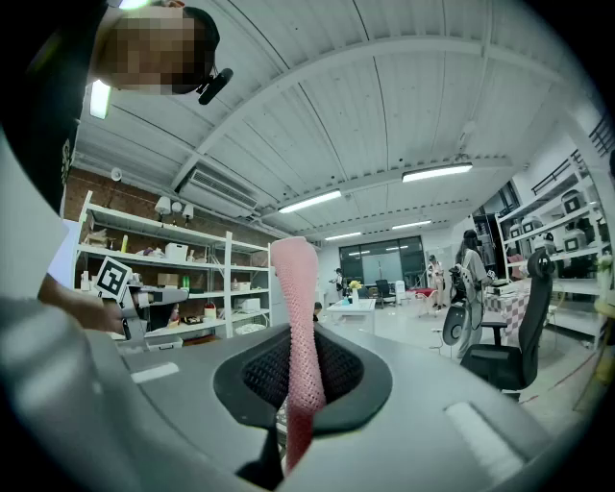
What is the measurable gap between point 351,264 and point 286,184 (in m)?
4.114

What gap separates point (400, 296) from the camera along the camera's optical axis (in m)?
4.284

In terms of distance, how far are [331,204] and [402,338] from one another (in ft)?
10.214

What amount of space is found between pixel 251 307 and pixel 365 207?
3423 millimetres

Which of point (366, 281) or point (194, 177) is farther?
point (366, 281)

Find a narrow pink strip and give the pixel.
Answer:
(296, 328)

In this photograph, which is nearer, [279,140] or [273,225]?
[279,140]

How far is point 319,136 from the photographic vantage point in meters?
1.567

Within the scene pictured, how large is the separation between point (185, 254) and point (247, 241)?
176.1 cm

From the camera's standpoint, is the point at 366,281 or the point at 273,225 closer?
the point at 273,225

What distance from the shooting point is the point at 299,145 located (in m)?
1.691

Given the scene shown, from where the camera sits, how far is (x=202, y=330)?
2002mm

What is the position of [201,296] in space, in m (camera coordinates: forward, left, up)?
(1.661, 1.427, -0.636)

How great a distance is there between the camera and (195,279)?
2.139m

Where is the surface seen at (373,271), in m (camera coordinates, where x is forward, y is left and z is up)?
(5.151, -2.508, -0.830)

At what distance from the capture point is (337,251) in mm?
5773

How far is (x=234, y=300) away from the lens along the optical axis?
253.3cm

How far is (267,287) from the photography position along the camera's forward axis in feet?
9.545
